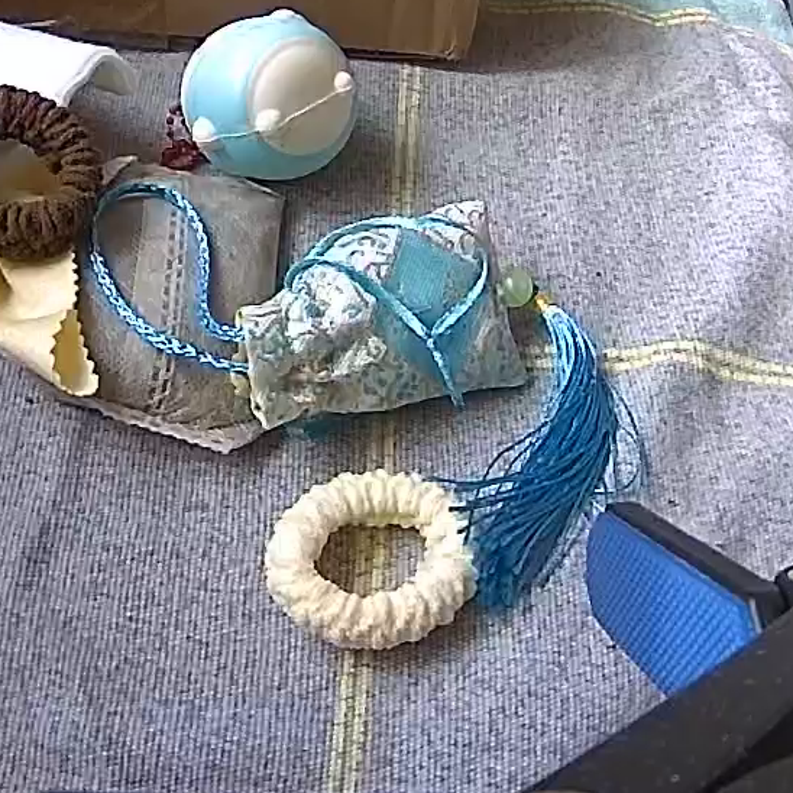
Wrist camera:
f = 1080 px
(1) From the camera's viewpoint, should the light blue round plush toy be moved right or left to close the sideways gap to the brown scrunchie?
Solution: Left.
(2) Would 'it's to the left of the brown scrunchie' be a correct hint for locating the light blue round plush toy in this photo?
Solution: No.
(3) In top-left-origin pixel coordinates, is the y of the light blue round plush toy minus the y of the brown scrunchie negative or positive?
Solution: Negative.
